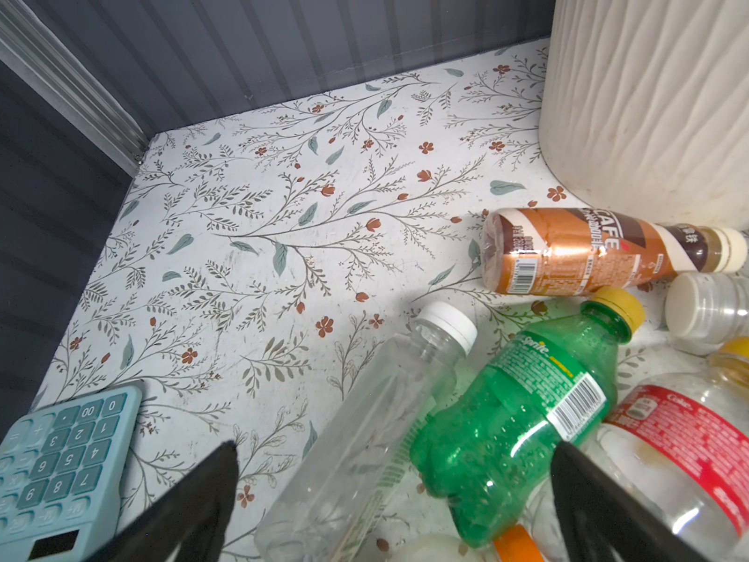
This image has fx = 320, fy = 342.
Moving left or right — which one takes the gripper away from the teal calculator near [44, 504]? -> right
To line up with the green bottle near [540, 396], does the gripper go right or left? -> right
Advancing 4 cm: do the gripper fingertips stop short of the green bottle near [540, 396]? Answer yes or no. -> yes
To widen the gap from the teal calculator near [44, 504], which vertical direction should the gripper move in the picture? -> up
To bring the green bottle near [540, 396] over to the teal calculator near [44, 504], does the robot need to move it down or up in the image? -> down
